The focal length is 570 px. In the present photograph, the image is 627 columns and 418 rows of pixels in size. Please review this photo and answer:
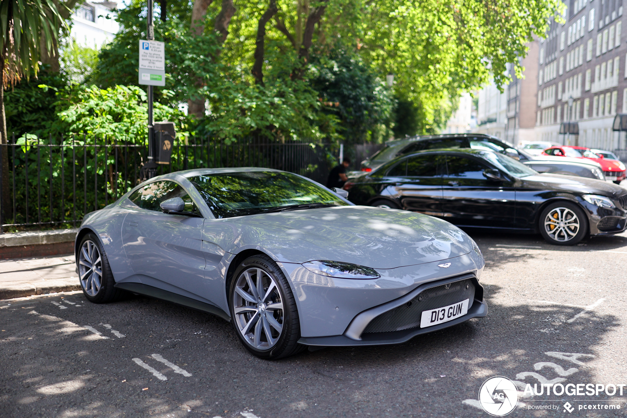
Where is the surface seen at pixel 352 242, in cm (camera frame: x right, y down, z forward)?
(28, 24, 412)

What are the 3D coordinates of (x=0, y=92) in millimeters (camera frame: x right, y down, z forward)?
(-4728, -1763, 8680)

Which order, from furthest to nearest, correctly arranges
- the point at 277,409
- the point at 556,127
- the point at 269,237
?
1. the point at 556,127
2. the point at 269,237
3. the point at 277,409

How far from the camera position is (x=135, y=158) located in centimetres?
966

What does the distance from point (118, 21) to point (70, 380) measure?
9.56 metres

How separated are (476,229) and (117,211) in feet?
19.0

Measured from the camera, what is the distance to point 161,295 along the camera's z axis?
510cm

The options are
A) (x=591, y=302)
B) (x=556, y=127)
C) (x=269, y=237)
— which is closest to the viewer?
(x=269, y=237)

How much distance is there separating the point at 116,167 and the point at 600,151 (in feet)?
75.1

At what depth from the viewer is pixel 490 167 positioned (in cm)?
924

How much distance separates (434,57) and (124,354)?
1791cm

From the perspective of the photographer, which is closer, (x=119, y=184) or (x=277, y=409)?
(x=277, y=409)

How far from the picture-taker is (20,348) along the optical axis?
4539 millimetres

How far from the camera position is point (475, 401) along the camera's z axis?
3.38m

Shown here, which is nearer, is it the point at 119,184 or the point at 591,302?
the point at 591,302

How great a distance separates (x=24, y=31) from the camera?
856 centimetres

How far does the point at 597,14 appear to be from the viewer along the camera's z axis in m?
57.2

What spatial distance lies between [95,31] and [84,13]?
176cm

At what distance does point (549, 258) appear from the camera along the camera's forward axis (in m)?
7.71

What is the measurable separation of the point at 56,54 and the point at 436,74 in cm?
1415

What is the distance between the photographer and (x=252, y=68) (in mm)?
16672

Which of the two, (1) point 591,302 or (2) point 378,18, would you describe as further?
(2) point 378,18

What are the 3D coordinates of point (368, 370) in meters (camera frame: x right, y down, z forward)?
(0.37, 1.10, 3.90)
